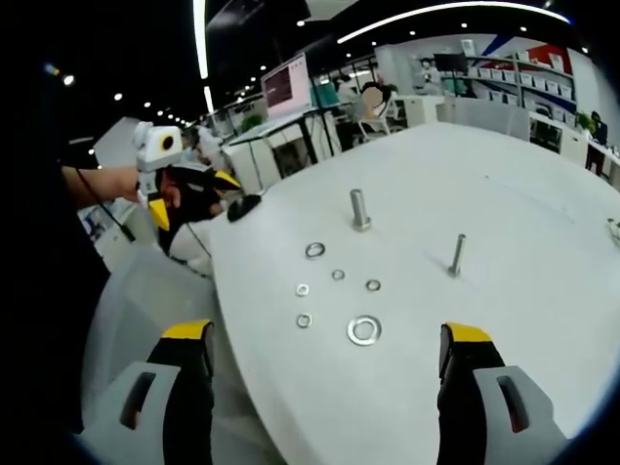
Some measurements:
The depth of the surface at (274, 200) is 20.3 in.
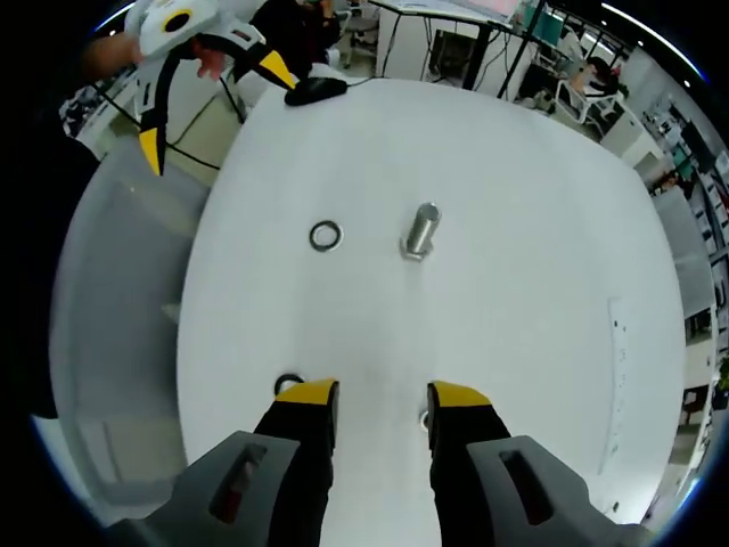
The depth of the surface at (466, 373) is 8.0 in.
